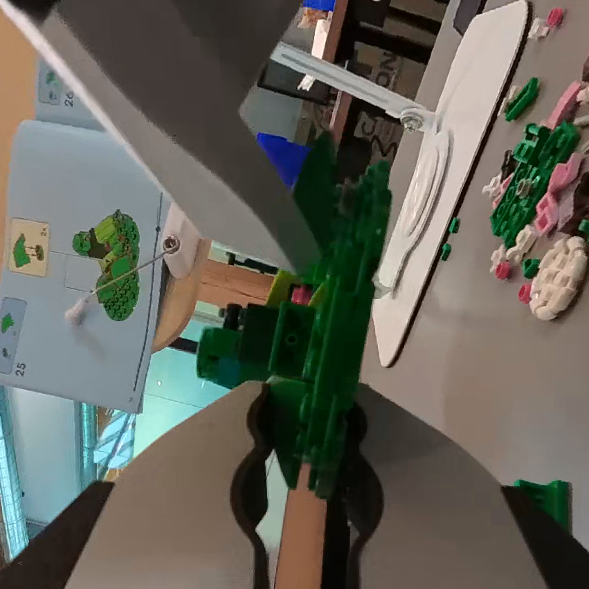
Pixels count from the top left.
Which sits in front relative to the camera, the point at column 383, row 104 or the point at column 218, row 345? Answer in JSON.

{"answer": "point at column 218, row 345"}

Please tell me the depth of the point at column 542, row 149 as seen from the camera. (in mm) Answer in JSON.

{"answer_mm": 242}

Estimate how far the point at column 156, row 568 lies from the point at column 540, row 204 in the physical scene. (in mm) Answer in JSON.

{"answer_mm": 203}

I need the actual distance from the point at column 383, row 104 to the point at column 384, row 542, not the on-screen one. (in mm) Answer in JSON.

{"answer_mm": 436}

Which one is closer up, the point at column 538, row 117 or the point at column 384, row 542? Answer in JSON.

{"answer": "point at column 384, row 542"}

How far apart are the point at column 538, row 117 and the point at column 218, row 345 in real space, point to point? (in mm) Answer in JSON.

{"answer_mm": 199}

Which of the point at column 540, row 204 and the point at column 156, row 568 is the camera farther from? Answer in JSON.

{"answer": "point at column 540, row 204"}

